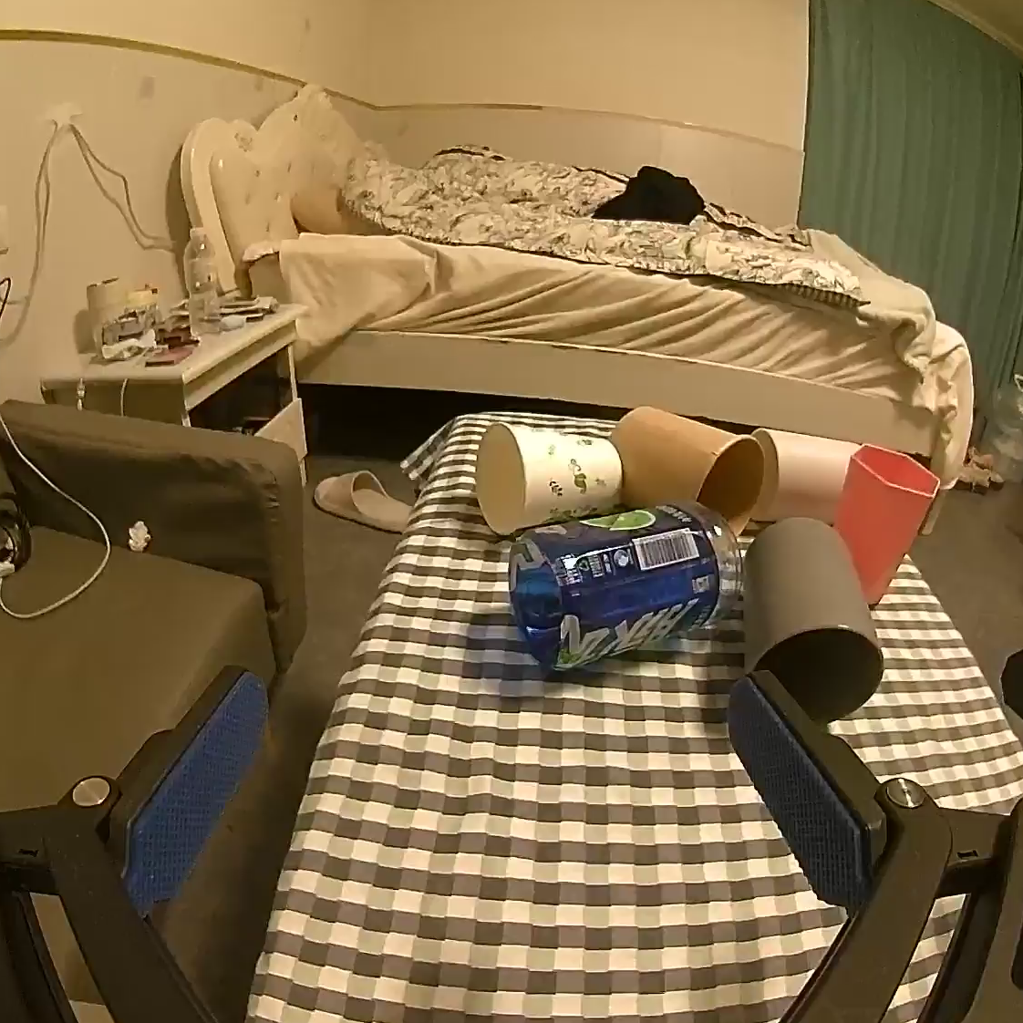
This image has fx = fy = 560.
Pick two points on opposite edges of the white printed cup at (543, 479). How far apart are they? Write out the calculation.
Actual span ~ 9.8 cm
Opposite edges: (476, 479), (622, 479)
Span in the image = 622 - 476 = 146 px
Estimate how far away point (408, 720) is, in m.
0.24
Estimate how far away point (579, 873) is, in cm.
18.5
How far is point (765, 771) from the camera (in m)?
0.09
